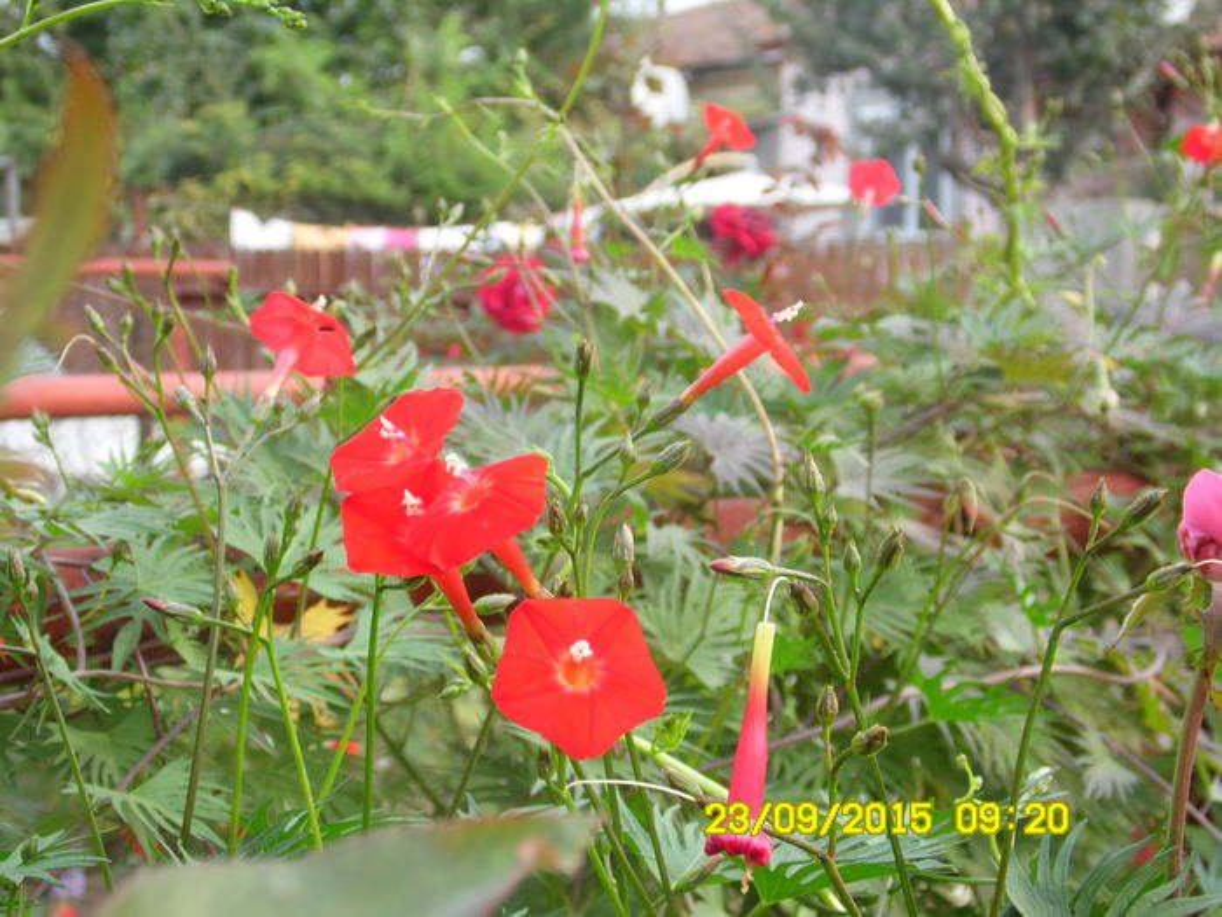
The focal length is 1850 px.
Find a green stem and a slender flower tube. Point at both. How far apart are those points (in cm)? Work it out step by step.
Green stem: at (70, 753), depth: about 30.2 cm
Slender flower tube: at (751, 757), depth: about 29.0 cm
Difference in the image plane: about 11.0 cm
Depth difference = 30.2 - 29.0 = 1.2 cm
Total distance = sqrt(difference in the image plane^2 + depth difference^2) = sqrt(11.0^2 + 1.2^2) = 11.1 cm
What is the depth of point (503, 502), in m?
0.297
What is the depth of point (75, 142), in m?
0.176
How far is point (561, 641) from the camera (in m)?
0.289
